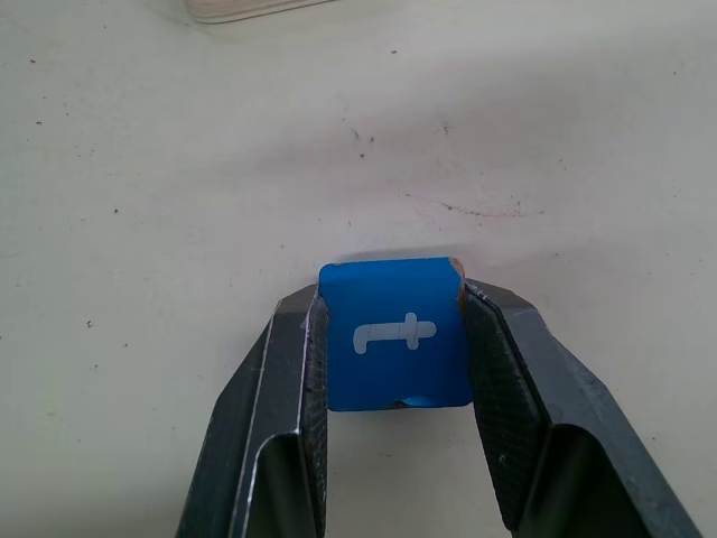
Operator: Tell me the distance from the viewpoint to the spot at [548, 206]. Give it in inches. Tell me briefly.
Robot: The z-distance from the camera to the spot at [548, 206] is 4.4 in.
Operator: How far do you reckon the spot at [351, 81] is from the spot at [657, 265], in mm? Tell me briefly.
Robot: The spot at [657, 265] lies at a distance from the spot at [351, 81] of about 91 mm.
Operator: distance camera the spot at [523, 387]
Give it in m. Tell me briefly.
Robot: The distance from the camera to the spot at [523, 387] is 0.064 m.
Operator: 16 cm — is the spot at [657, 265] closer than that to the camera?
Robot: yes
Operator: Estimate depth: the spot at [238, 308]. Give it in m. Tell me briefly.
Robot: From where the picture was taken, the spot at [238, 308] is about 0.108 m away.
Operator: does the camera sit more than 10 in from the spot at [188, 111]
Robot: no
